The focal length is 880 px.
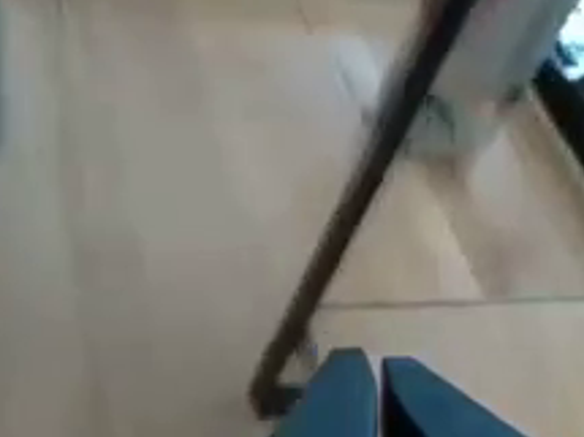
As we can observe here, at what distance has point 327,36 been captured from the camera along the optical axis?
43.9cm

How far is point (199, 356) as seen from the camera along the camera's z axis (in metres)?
0.284

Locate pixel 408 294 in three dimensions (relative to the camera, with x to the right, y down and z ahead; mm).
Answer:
(45, 29, 333)

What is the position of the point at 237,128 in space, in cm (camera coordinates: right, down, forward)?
(-2.2, -3.7, 36.8)

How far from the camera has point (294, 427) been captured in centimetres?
8.1

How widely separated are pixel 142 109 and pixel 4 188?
73 millimetres

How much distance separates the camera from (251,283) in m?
0.312

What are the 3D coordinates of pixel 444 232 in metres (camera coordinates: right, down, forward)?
(0.063, 0.006, 0.365)

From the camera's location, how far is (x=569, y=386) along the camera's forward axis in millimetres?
264

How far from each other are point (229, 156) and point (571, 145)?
0.609ft

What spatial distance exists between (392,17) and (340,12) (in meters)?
0.031

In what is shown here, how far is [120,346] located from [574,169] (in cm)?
25.1

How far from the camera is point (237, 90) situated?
38.7 centimetres

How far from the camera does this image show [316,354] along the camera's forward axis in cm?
24.1

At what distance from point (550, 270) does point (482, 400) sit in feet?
0.441

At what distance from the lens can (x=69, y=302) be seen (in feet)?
0.927

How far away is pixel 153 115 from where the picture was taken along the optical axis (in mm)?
358
